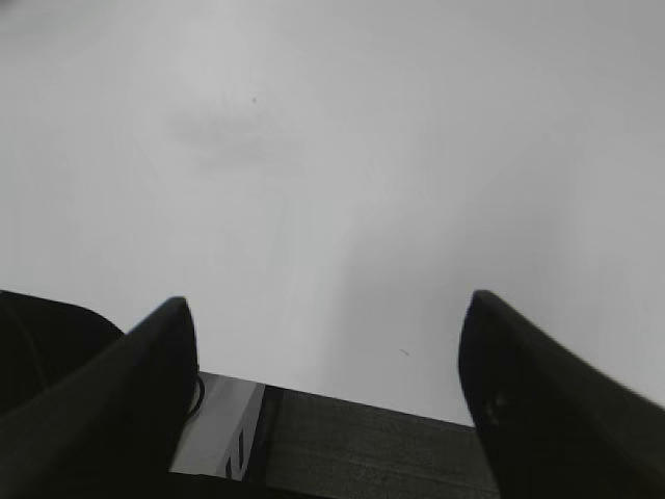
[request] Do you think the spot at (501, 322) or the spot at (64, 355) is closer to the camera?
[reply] spot at (501, 322)
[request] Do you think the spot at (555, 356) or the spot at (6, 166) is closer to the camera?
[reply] spot at (555, 356)
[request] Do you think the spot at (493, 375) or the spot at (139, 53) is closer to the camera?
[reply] spot at (493, 375)
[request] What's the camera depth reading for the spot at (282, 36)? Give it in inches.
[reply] 10.8
